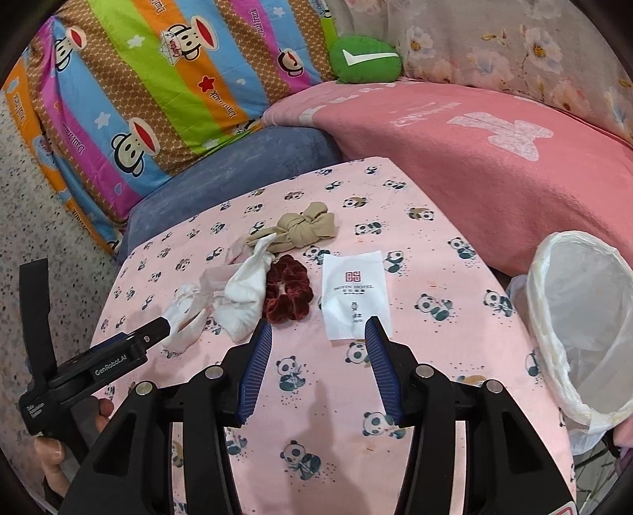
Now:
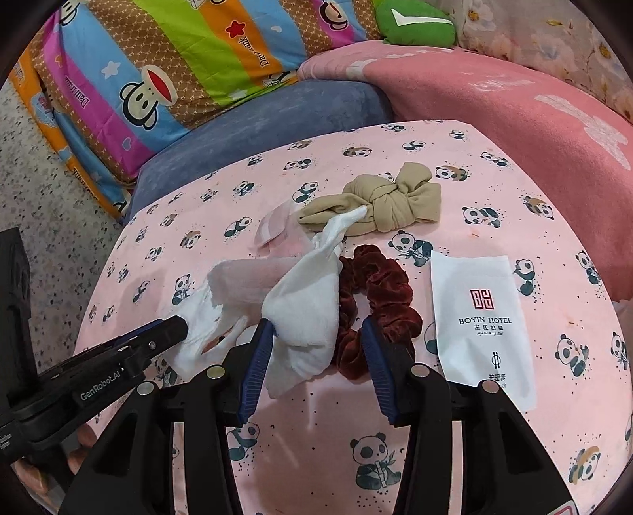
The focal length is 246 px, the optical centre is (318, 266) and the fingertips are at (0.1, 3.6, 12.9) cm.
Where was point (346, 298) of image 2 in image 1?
[272, 283]
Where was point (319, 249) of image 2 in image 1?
[253, 256]
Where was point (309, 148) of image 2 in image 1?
[262, 195]
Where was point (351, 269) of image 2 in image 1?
[275, 269]
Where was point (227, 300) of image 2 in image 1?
[207, 290]
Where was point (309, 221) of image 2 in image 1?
[252, 244]
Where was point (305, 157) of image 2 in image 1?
[259, 202]
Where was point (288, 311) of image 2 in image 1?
[238, 289]
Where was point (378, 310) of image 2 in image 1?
[285, 285]
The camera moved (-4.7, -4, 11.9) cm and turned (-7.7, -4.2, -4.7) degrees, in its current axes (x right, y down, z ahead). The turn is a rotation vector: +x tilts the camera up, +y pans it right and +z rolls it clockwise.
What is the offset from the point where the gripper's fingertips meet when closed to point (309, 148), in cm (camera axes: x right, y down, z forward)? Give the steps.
Match in image 1: (262, 195)
Lens distortion: too large to triangulate
Estimated depth ≈ 30.4 cm
Right of the camera ≈ -1.1 cm
Down from the camera ≈ -15.9 cm
From the fingertips = (right, down, depth) - fingertips = (-1.1, -15.9, 30.4) - (0.1, 3.6, 12.9) = (-1.2, -19.5, 17.5) cm
Between the fingers? no
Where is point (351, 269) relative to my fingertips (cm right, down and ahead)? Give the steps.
Match in image 1: (275, 269)
Lens distortion: small
Without the rotation = (275, 269) rotated by (7.7, 4.2, 4.7) degrees = (294, 233)
Parallax in x = 294 - 351 = -57 px
Pixels from centre = 294 - 318 = -24 px
Depth = (focal length × move right - pixels from centre × move ahead) / parallax = (246 × (-4.7) - (-24) × 11.9) / (-57) = (-1156.2 - (-285.6)) / (-57) = -870.6 / (-57) = 15.3 cm
Right of the camera = (x - centre x) × depth / focal length = (351 - 318) × 15.3 / 246 = 2.1 cm
Down from the camera = (y - centre y) × depth / focal length = (269 - 266) × 15.3 / 246 = 0.2 cm
From the fingertips = (right, down, depth) - fingertips = (2.1, 0.2, 15.3) - (0.1, 3.6, 12.9) = (2.0, -3.4, 2.4) cm
Between the fingers? no
